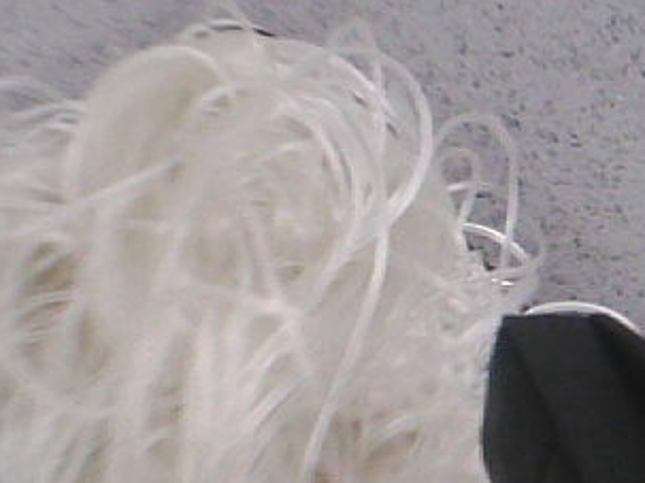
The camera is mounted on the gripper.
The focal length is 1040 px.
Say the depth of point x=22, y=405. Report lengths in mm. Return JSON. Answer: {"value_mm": 249}
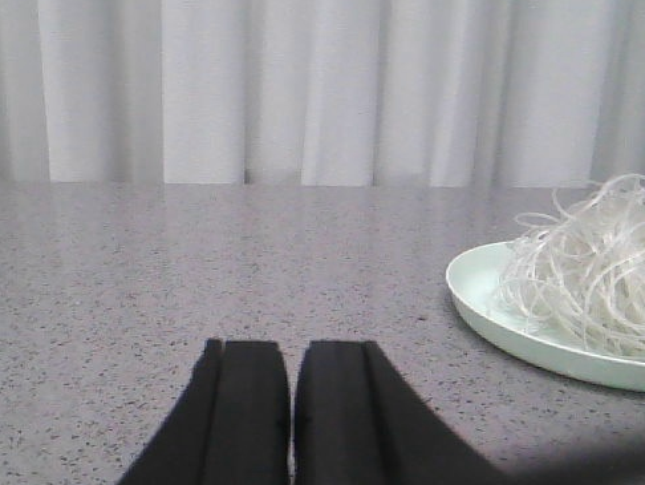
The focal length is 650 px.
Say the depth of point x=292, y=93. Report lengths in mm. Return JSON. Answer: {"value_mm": 715}
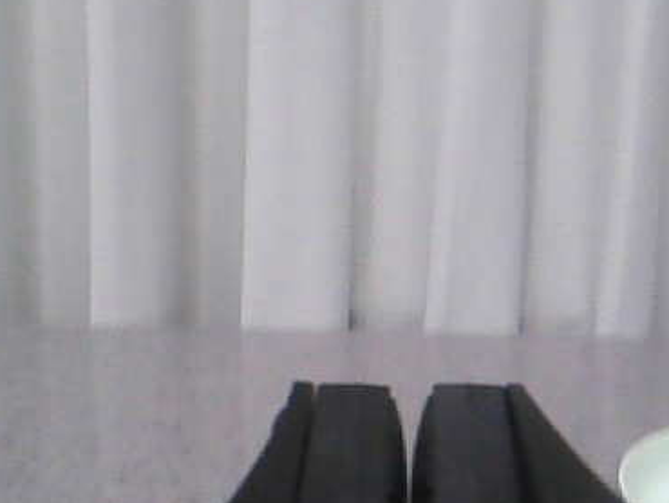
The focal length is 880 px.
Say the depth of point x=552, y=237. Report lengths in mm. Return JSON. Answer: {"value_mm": 749}
